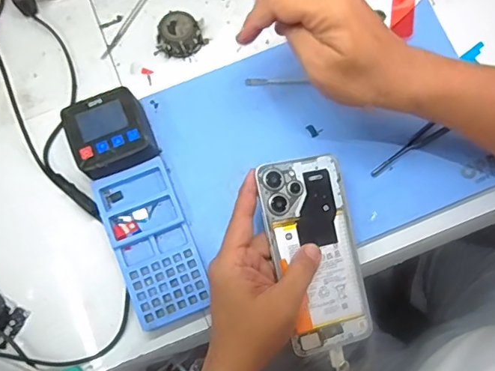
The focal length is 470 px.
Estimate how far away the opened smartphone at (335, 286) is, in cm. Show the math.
Edge pixels: (292, 160), (333, 350)
Real size across the view: about 16.9 cm
Apparent size = sqrt((333 - 292)^2 + (350 - 160)^2) = 194 px
Depth = focal length * real size / apparent size = 470 * 16.9 / 194 = 40.9 cm
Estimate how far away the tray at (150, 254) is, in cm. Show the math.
Edge pixels: (127, 170), (180, 320)
Real size across the view: about 14.7 cm
Apparent size = sqrt((180 - 127)^2 + (320 - 170)^2) = 159 px
Depth = focal length * real size / apparent size = 470 * 14.7 / 159 = 43.5 cm
